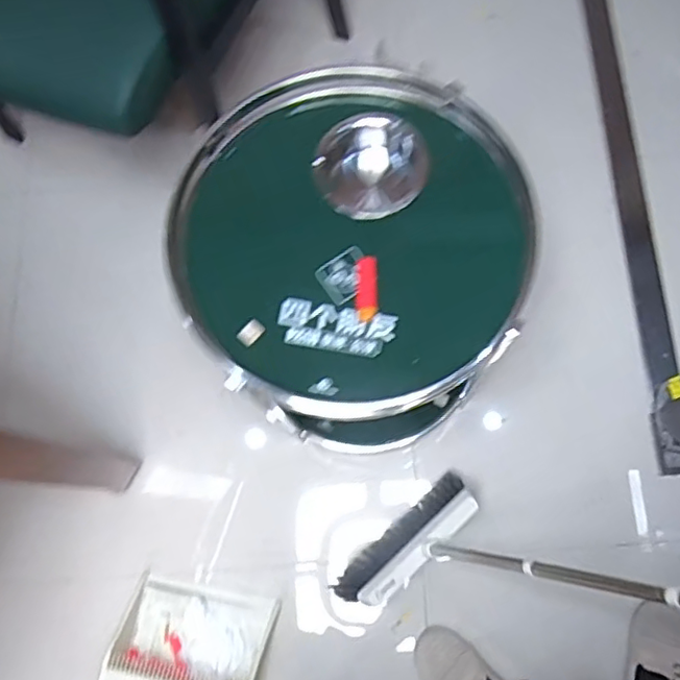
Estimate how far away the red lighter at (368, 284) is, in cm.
77.0
